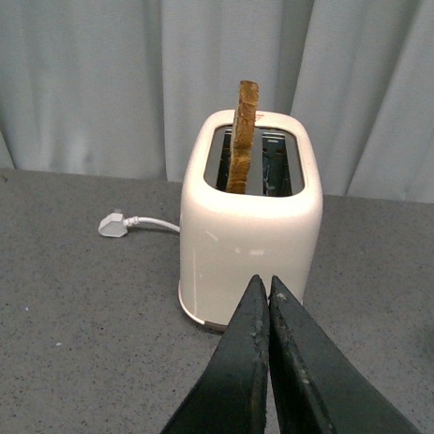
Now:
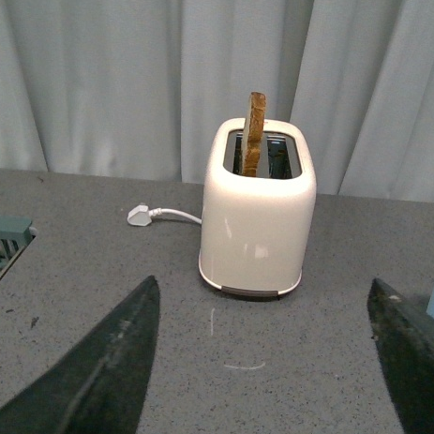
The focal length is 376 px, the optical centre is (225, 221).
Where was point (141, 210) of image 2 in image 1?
[113, 219]
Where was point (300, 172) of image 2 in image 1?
[302, 186]
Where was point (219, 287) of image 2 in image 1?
[202, 322]
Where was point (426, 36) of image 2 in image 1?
out of view
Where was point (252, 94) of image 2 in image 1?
[241, 83]
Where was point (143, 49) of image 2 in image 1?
[115, 25]
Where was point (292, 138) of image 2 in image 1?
[293, 136]
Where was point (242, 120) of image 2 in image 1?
[231, 113]
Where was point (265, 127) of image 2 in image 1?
[260, 123]
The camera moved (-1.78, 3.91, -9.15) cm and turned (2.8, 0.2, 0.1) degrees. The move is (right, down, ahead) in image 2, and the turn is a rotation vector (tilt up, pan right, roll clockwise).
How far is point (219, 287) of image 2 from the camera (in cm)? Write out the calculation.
In image 1: (202, 322)
Lens distortion: small
Corrected for the turn = (202, 322) rotated by (-2.8, -0.2, -0.1) degrees = (201, 342)
Disparity in y = 342 - 287 = 55 px
Pixels from centre = 342 - 221 = 121 px
Depth = (focal length × move down - pixels from centre × move ahead) / disparity = (376 × 3.91 - 121 × (-9.15)) / 55 = (1470.16 - (-1107.15)) / 55 = 2577.31 / 55 = 46.9 cm
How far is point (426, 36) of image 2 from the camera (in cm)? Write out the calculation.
In image 1: out of view, so can't triangulate
Depth by eye ≈ 55.2 cm
